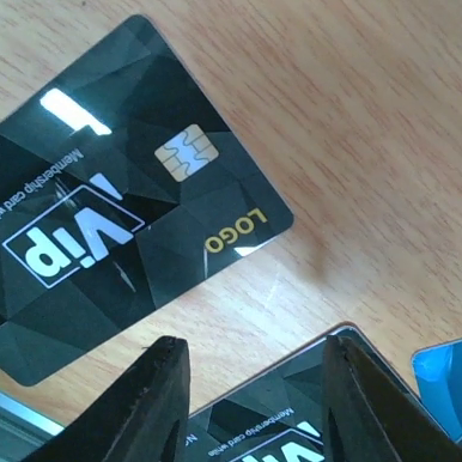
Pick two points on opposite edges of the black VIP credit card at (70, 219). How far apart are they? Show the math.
Actual size ≈ 5.3 cm
Endpoints: (0, 125), (142, 316)
Size in pixels = √((142 - 0)² + (316 - 125)²) = 238 px
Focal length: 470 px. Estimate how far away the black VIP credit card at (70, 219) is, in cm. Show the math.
Depth = focal length × actual size / size in pixels = 470 × 5.3 / 238 = 10.5 cm
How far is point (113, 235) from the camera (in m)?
0.104
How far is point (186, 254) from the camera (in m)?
0.106
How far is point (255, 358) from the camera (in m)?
0.119
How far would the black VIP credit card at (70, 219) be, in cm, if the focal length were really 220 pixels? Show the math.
Depth = focal length × actual size / size in pixels = 220 × 5.3 / 238 = 4.9 cm
